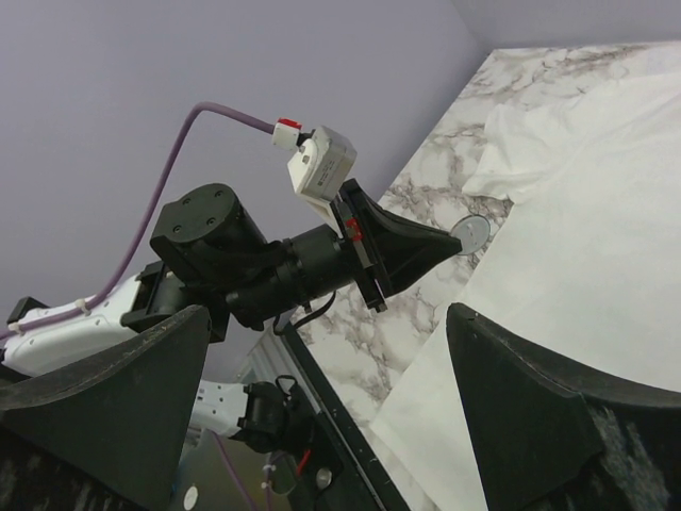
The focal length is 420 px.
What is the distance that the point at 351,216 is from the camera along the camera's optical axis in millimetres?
313

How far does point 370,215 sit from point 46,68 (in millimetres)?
562

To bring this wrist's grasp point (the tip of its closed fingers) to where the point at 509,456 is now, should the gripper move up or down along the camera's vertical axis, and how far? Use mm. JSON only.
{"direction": "down", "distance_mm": 25}

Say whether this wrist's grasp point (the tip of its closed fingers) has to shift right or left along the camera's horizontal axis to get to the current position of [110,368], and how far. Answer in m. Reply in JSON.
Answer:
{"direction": "left", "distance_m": 0.044}

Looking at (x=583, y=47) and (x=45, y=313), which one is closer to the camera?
(x=45, y=313)

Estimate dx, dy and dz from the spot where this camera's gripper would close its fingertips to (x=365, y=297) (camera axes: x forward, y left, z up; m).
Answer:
(0.205, -0.025, -0.014)

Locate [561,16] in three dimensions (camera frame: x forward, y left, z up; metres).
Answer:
(0.673, -0.356, 0.393)

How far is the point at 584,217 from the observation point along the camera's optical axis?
1.744 ft

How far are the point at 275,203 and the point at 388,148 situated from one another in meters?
0.268

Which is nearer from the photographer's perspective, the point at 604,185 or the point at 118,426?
the point at 118,426

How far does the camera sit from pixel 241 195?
30.50 inches

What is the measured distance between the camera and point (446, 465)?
0.501 metres

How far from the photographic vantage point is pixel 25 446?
0.063 metres

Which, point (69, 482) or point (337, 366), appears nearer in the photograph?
point (69, 482)

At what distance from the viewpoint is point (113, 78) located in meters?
0.624

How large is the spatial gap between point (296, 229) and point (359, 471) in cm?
45.9

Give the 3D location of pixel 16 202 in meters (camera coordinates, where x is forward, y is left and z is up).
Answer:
(0.627, 0.497, 0.083)

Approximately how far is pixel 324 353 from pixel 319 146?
0.540m

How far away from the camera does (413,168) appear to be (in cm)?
84.4

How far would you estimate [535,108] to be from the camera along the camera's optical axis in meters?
0.688

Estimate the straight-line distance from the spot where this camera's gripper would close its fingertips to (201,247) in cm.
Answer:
16.4

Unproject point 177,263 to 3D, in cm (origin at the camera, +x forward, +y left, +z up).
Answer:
(31.0, 12.4, -0.4)

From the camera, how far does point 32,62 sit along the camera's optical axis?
574mm

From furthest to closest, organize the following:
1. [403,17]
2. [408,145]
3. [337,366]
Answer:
[408,145]
[403,17]
[337,366]

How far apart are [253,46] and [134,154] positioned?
0.875 ft

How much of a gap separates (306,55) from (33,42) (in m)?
0.403

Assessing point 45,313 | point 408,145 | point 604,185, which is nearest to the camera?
point 45,313
